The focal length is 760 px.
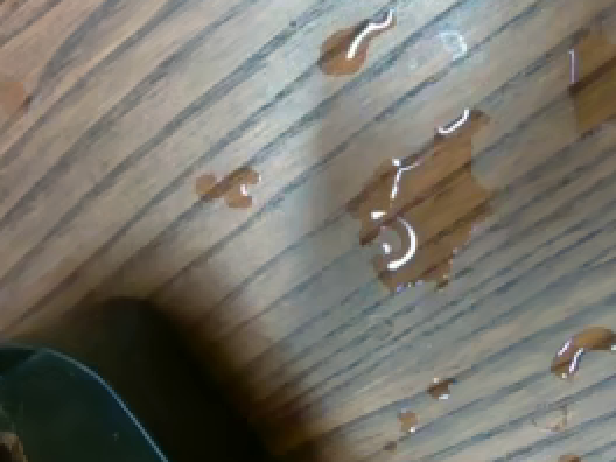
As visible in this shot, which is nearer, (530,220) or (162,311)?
(530,220)

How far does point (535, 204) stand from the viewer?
173mm

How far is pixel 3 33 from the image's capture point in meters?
0.20

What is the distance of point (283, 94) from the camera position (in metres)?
0.18

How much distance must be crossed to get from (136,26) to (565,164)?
107 millimetres

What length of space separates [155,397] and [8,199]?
7.0cm

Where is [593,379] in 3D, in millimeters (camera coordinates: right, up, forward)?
(71, -37, 182)

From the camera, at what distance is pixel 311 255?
191mm

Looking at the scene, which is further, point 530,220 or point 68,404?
point 68,404

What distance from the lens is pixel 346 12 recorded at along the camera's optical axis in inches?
6.76

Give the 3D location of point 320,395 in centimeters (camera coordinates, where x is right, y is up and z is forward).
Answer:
(0.4, -4.3, 20.3)

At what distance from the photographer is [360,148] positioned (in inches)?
7.09

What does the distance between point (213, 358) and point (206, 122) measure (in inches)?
2.50

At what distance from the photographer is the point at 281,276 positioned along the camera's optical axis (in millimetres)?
195

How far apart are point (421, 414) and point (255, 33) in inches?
4.11

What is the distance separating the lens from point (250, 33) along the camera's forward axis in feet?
0.59

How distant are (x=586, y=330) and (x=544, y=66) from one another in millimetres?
65

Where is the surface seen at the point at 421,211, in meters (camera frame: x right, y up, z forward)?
(0.028, 0.005, 0.181)

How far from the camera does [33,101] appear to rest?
19.8 centimetres

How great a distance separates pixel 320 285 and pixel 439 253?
0.104ft
